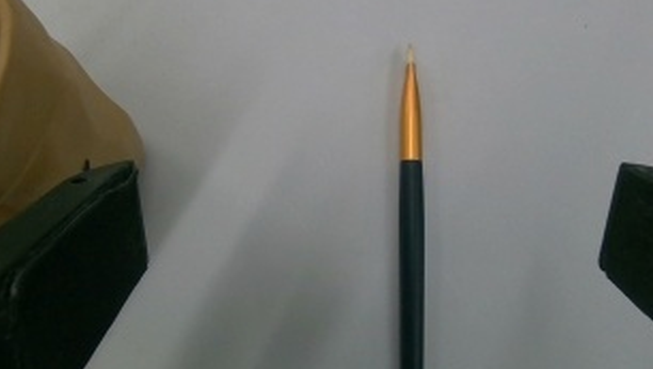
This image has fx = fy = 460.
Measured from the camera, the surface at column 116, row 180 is 8 centimetres away.
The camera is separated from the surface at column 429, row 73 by 17 centimetres.
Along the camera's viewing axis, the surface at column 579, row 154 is 16 centimetres out.
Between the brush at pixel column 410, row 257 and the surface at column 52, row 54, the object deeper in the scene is the brush at pixel column 410, row 257.
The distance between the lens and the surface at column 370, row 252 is 15 centimetres.
